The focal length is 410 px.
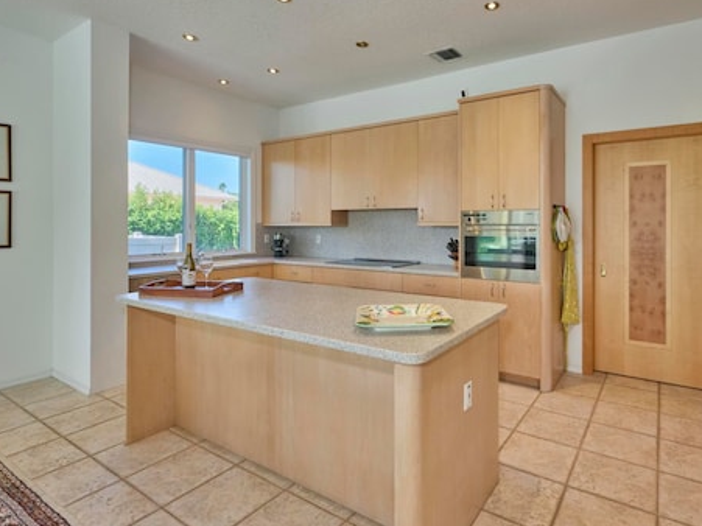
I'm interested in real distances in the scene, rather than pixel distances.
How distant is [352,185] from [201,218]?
1807mm

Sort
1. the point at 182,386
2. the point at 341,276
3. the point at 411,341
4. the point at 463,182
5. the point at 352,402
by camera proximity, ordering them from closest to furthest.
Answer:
the point at 411,341 < the point at 352,402 < the point at 182,386 < the point at 463,182 < the point at 341,276

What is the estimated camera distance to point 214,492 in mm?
2212

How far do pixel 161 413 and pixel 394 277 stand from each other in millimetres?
2142

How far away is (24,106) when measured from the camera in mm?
3694

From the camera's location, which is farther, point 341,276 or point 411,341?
point 341,276

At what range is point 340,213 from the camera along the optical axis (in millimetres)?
4963

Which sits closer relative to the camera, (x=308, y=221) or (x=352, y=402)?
(x=352, y=402)

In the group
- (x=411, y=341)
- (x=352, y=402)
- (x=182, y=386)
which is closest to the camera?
(x=411, y=341)

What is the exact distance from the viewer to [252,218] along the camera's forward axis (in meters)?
5.50

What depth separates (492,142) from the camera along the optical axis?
129 inches

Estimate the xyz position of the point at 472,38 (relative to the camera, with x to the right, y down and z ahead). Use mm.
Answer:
(1027, -1889, 3192)

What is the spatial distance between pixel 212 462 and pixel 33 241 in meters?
2.65

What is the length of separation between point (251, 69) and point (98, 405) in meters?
3.20

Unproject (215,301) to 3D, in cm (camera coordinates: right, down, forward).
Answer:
(-71, 20, 236)

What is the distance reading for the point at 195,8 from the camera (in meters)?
3.02

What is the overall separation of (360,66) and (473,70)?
114cm

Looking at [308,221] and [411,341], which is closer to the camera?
[411,341]

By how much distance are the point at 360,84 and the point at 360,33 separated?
4.17 feet

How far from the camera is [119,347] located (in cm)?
371

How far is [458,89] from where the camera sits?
396 centimetres

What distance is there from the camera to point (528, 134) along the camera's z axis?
305cm

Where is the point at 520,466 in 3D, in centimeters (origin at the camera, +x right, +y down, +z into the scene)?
(95, 112, 222)
